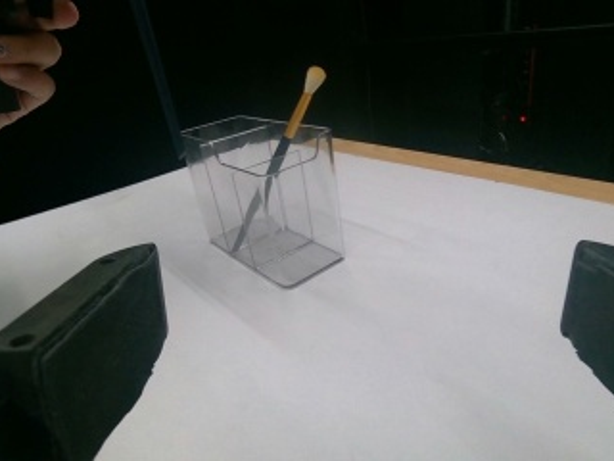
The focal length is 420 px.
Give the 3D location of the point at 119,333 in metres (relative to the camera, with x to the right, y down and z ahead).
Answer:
(-0.030, 0.016, 0.068)

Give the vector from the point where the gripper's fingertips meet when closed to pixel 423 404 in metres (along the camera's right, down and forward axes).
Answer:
(0.041, 0.076, 0.083)

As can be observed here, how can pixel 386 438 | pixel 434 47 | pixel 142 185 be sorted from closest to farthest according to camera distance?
pixel 386 438
pixel 142 185
pixel 434 47

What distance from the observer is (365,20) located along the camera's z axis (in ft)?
4.696

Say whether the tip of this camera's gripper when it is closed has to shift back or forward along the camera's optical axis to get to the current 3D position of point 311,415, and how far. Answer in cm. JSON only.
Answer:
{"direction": "forward", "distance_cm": 8.7}

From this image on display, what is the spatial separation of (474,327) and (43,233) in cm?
44.0

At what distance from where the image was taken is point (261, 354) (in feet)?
0.793

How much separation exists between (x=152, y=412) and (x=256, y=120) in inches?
9.14

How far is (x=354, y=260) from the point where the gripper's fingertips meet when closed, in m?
0.210

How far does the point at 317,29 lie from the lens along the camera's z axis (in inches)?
53.16

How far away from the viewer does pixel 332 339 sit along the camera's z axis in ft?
0.804

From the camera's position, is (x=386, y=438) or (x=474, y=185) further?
(x=474, y=185)

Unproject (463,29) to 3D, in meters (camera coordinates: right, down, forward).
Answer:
(0.562, -0.721, 1.467)

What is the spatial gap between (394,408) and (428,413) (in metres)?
0.016

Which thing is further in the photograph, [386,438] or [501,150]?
[501,150]

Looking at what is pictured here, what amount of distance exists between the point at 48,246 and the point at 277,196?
282 millimetres

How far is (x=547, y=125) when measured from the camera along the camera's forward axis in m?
1.695

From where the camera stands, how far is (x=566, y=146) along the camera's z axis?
162.1cm

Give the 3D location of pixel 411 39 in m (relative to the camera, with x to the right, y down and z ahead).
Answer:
(0.345, -0.628, 1.354)

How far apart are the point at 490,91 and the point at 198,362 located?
6.334 ft

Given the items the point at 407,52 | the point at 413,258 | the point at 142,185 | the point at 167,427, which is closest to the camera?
the point at 167,427

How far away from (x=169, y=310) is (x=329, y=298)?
0.369ft

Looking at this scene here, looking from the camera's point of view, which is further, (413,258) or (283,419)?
(413,258)

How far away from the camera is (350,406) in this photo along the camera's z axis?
0.201 meters

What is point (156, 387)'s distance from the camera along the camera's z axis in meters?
0.231

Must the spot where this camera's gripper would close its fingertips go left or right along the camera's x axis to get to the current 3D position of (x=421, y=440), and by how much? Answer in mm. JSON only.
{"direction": "right", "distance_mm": 36}

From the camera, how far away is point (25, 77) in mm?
268
